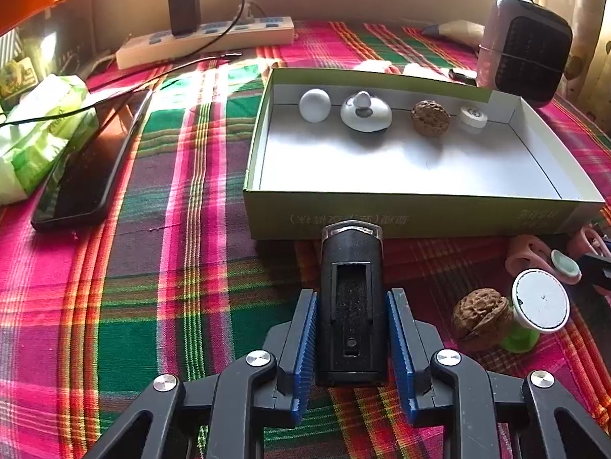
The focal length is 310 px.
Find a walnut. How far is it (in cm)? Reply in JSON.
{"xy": [431, 119], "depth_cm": 22.8}
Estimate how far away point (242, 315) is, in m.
0.134
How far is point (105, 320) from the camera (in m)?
0.116
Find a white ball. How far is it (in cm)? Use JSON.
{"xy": [313, 106], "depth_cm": 22.7}
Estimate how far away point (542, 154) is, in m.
0.243
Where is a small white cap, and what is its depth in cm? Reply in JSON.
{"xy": [471, 115], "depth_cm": 24.6}
